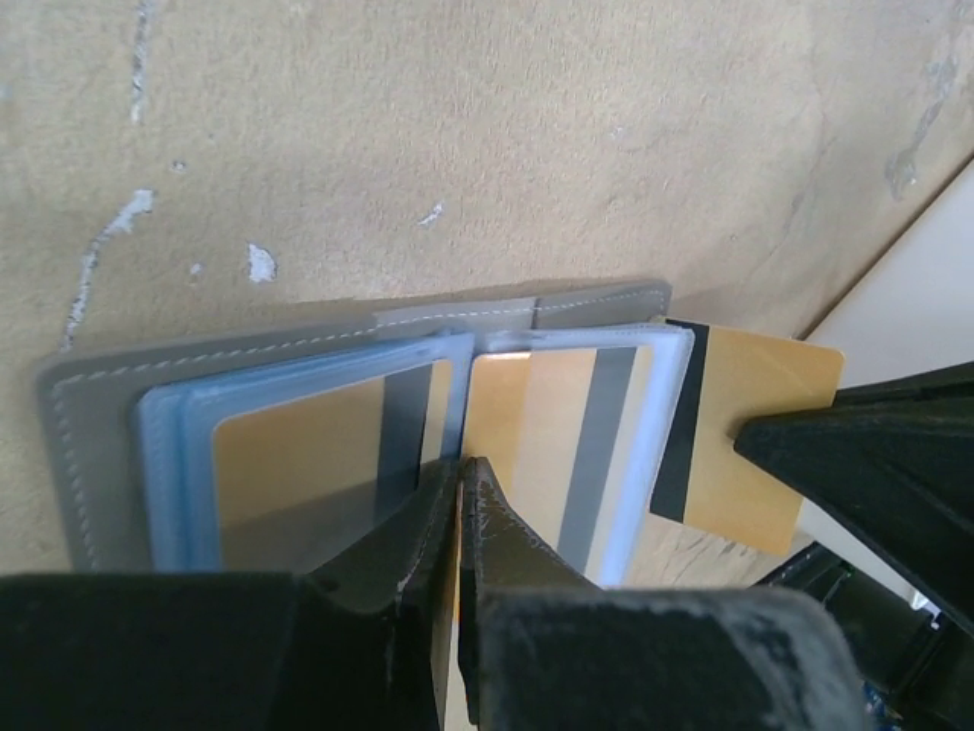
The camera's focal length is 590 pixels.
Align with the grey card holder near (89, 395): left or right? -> left
